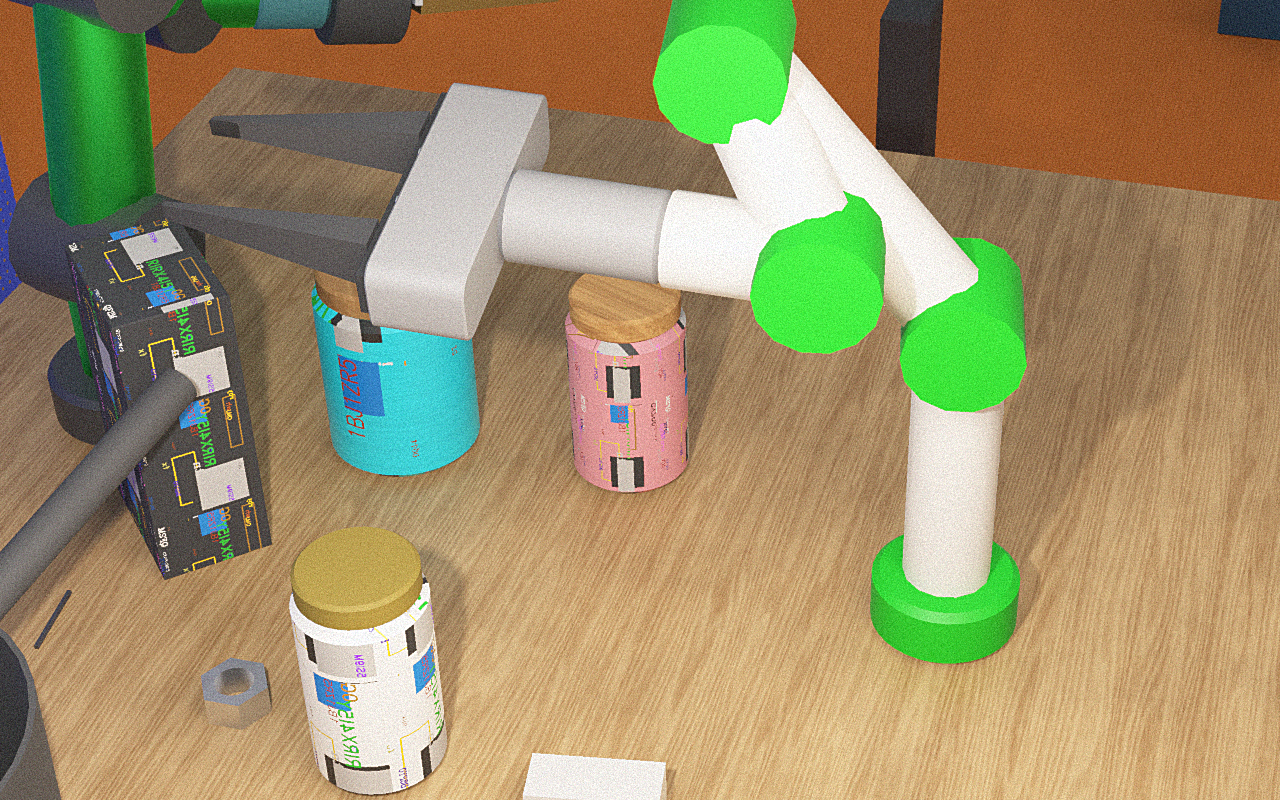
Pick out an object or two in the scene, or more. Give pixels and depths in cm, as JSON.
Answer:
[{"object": "jar", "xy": [391, 388], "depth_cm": 121.9}]

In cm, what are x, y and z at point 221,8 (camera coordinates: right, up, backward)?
(-28.5, 26.6, -147.6)

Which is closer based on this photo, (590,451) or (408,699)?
(408,699)

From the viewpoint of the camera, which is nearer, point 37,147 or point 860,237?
point 860,237

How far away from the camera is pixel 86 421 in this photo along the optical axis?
4.204 ft

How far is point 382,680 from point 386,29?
645 mm

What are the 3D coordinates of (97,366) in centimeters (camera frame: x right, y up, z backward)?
(-29.6, 1.8, -118.4)

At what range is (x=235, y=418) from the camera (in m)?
1.160

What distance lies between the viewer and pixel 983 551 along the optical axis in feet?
3.619

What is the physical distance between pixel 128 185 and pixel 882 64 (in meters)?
1.241

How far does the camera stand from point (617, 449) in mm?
1219

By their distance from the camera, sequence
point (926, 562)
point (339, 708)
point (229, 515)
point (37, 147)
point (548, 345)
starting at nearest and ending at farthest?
1. point (339, 708)
2. point (926, 562)
3. point (229, 515)
4. point (548, 345)
5. point (37, 147)

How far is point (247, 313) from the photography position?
4.617ft

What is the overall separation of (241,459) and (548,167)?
17.59 inches

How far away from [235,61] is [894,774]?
264.1cm

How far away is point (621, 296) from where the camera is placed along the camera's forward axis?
119.1 centimetres

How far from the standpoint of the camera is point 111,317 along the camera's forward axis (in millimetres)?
1104

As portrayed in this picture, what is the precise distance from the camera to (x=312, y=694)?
1.029 m
